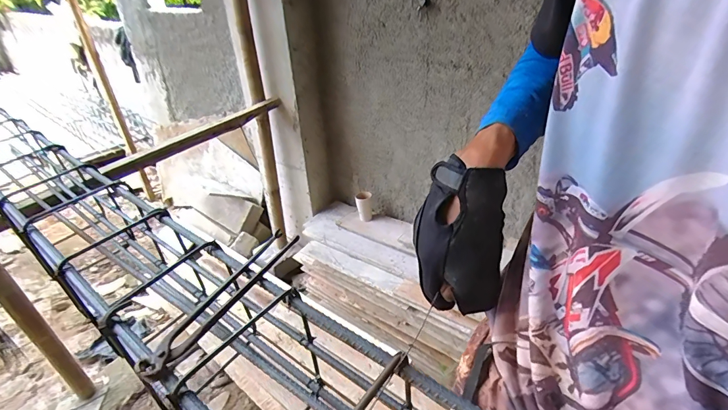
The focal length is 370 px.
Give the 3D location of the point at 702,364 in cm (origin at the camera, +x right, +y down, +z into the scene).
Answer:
(18.2, 8.6, 20.1)

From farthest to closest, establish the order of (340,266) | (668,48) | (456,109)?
(340,266) → (456,109) → (668,48)

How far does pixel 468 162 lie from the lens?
13.94 inches

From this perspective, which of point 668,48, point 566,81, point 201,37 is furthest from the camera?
point 201,37

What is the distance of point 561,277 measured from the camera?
0.285 metres

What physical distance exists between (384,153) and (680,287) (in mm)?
1431

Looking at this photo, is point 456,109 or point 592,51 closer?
point 592,51

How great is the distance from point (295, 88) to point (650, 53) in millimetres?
1494

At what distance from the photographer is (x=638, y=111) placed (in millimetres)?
210

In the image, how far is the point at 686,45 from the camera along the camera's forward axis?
18.5cm

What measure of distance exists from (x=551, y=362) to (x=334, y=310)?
56.33 inches

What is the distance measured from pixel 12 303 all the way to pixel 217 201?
1.108 metres

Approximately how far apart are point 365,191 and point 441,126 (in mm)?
487

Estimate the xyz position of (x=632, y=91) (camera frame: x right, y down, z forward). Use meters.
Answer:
(0.150, -0.063, 0.209)

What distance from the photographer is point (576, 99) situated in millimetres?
247

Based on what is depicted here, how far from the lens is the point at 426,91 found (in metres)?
1.392

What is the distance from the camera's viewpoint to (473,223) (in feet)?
1.099

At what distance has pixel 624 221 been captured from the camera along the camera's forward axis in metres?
0.231

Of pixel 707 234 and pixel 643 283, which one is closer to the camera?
pixel 707 234

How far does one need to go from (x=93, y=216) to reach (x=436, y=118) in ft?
3.755

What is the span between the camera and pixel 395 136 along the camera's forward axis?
156.2 cm

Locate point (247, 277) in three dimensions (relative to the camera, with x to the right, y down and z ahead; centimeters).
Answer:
(-15.8, 9.8, 50.5)

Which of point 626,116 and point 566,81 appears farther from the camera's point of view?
point 566,81
